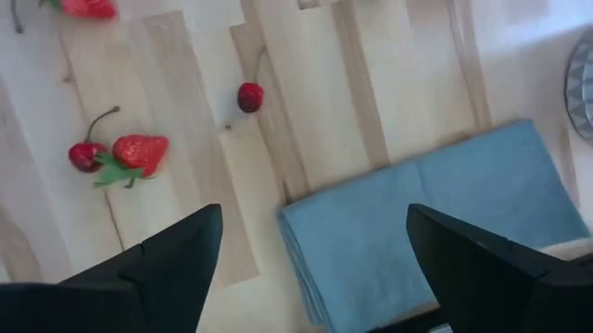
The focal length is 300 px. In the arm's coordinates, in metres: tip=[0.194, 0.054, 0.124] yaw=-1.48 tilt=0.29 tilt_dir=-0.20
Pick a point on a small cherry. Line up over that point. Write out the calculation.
Small cherry: pixel (83, 152)
Spot straight below the gripper: (292, 174)
Gap right in the picture ≈ -0.147 m
Gap up in the picture ≈ 0.020 m
Picture right, in the arm's axes = (cos(yaw), sin(yaw)) = (cos(-1.48), sin(-1.48)) = (0.091, -0.996)
Picture up, in the arm's axes = (-sin(yaw), cos(yaw)) = (0.996, 0.091)
Move = gap right × picture right + gap up × picture up = -0.147 × (0.091, -0.996) + 0.020 × (0.996, 0.091) = (0.007, 0.148) m
New position = tip + move = (0.194, 0.054) + (0.007, 0.148) = (0.201, 0.202) m
Distance to move = √(0.007² + 0.148²) = 0.148 m
Lined up before the move (within 0.02 m)? 0.148 ≥ 0.02, so no
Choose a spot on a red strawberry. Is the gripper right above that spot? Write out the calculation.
Red strawberry: pixel (139, 149)
Spot straight below the gripper: (292, 174)
Gap right in the picture ≈ -0.107 m
Gap up in the picture ≈ 0.022 m
Picture right, in the arm's axes = (cos(yaw), sin(yaw)) = (cos(-1.48), sin(-1.48)) = (0.091, -0.996)
Picture up, in the arm's axes = (-sin(yaw), cos(yaw)) = (0.996, 0.091)
Move = gap right × picture right + gap up × picture up = -0.107 × (0.091, -0.996) + 0.022 × (0.996, 0.091) = (0.012, 0.109) m
New position = tip + move = (0.194, 0.054) + (0.012, 0.109) = (0.206, 0.163) m
Distance to move = √(0.012² + 0.109²) = 0.110 m
Lined up (within 0.02 m)? 0.110 ≥ 0.02, so no
